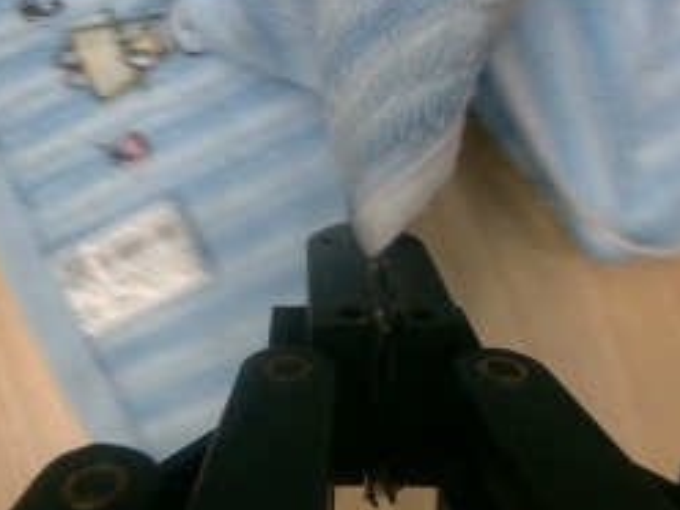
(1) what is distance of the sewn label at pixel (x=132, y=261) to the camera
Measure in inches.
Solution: The depth is 7.0 inches.
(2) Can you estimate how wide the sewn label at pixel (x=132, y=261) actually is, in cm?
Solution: Around 2.6 centimeters, I'd say.
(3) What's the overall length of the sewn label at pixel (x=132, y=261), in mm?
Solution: I'd guess 41 millimeters.
